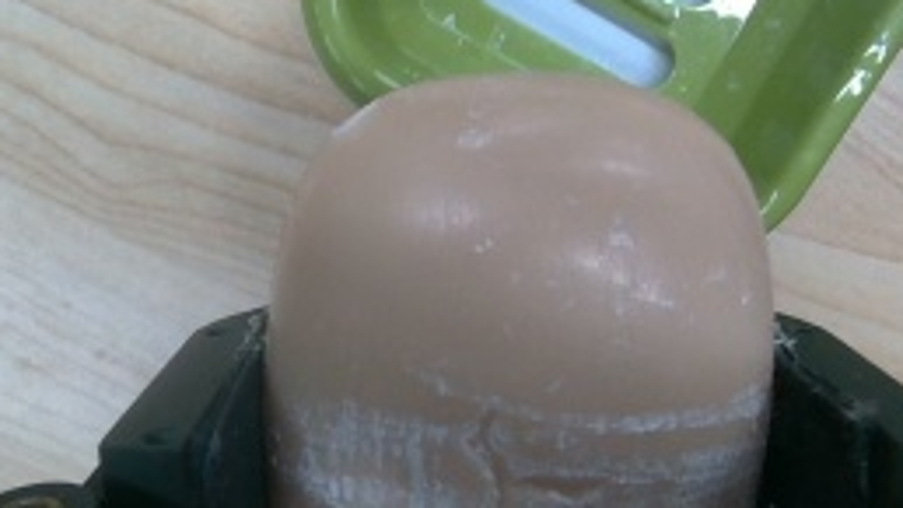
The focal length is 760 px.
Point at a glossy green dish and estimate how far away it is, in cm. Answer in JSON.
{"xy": [764, 40], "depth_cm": 13.7}
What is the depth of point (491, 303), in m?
0.07
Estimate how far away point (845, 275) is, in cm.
17.3
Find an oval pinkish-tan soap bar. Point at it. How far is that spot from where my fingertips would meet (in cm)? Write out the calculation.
Where the fingertips would meet: at (520, 398), depth ~ 11.2 cm
Oval pinkish-tan soap bar: at (519, 331), depth ~ 6.9 cm
Forward = object depth - fingertip depth = 6.9 - 11.2 = -4.3 cm
Right of the fingertips ~ -0.4 cm
Down from the fingertips ~ -0.9 cm
Total distance = sqrt(forward**2 + right**2 + down**2) = sqrt((-4.3)**2 + (-0.4)**2 + (-0.9)**2) = 4.4 cm
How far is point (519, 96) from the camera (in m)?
0.07
